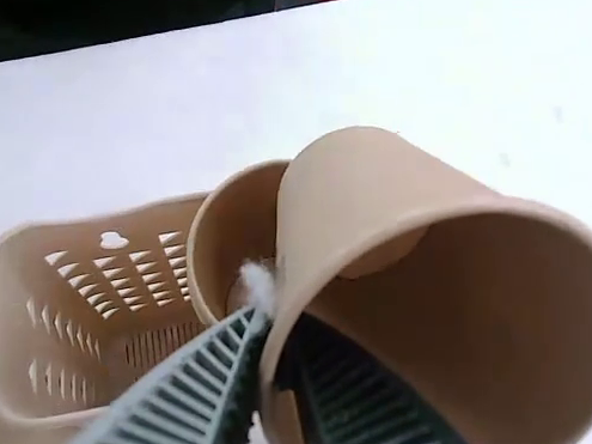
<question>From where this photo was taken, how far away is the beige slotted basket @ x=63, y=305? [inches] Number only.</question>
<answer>10.3</answer>
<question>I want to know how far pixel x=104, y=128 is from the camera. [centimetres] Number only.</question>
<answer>39.0</answer>
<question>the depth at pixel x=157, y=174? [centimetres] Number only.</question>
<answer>38.6</answer>
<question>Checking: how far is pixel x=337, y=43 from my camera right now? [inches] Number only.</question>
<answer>17.0</answer>
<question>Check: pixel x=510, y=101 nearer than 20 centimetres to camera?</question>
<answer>no</answer>
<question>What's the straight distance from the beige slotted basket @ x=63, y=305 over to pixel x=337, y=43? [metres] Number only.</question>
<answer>0.289</answer>
